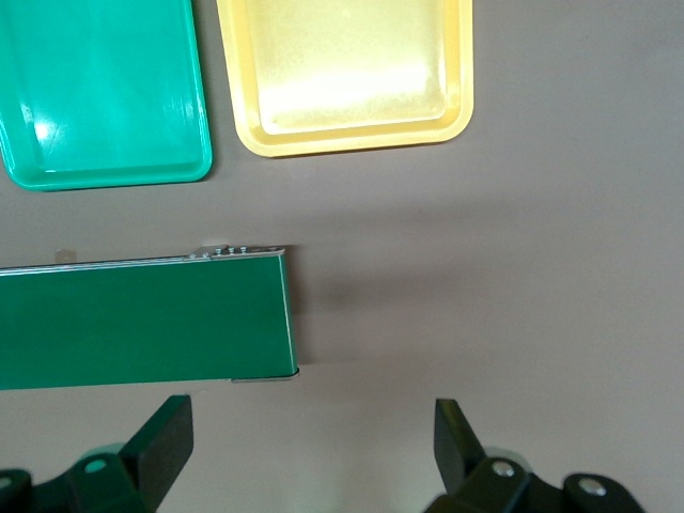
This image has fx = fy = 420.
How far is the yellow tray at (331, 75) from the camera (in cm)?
46.0
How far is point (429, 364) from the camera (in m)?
0.56
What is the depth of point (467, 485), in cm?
10.0
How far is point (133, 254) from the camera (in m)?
0.54
